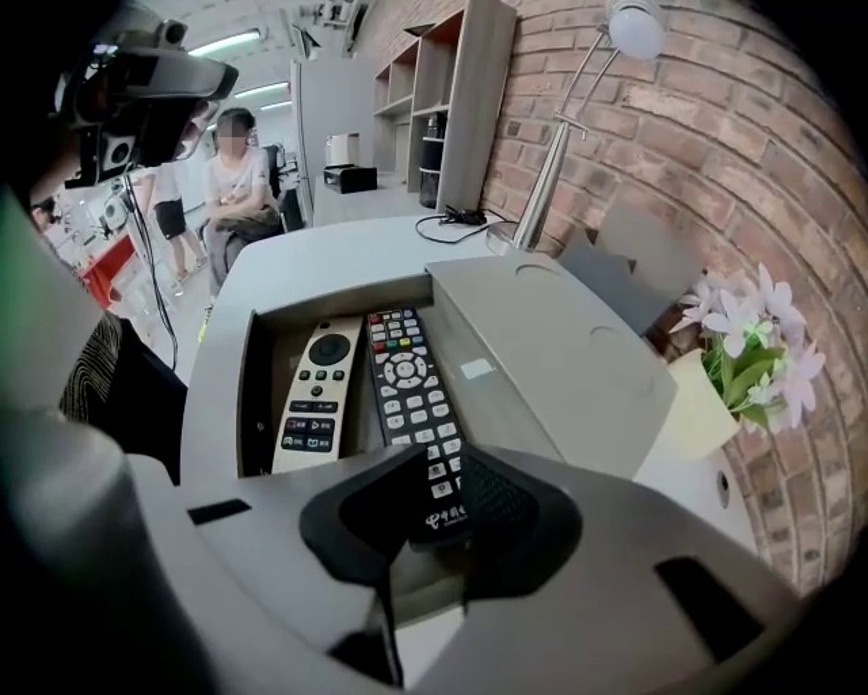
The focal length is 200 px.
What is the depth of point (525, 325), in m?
0.163
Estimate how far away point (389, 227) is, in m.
0.362
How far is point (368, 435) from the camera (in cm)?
13.1
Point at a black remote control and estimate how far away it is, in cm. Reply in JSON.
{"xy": [417, 413], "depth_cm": 12.8}
